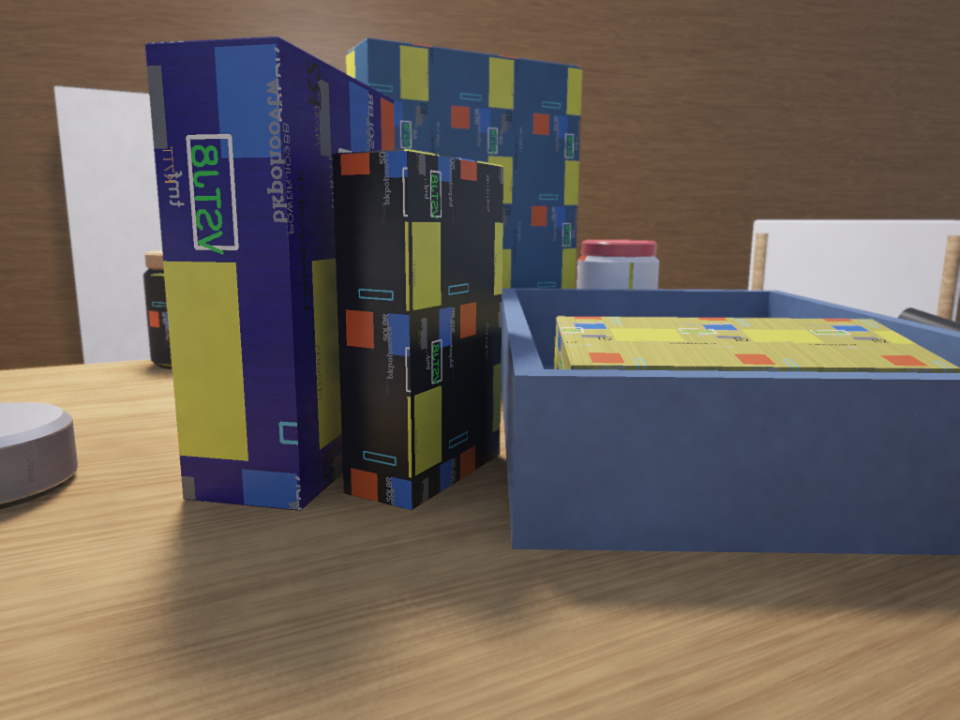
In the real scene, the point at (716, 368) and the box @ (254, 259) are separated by 22.8 cm, point to point.
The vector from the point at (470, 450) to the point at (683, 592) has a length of 14.6 cm.
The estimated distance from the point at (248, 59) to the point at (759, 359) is 28.0 cm.
